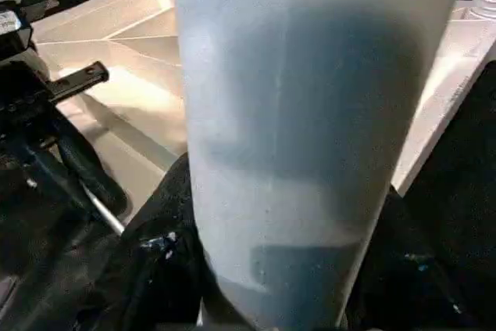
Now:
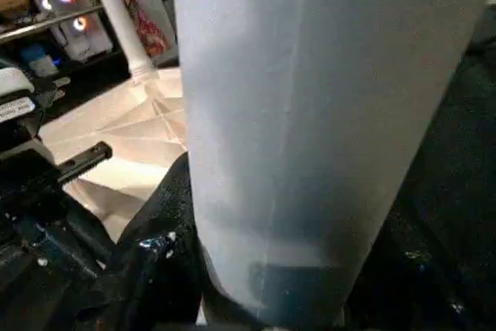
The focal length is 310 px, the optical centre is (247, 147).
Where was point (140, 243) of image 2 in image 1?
on the gripper
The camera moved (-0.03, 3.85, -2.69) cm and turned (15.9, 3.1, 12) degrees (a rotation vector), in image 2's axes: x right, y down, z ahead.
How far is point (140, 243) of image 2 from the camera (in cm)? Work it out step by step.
Match in image 1: it moves with the camera, so can't triangulate
Depth by eye ≈ 6.4 cm
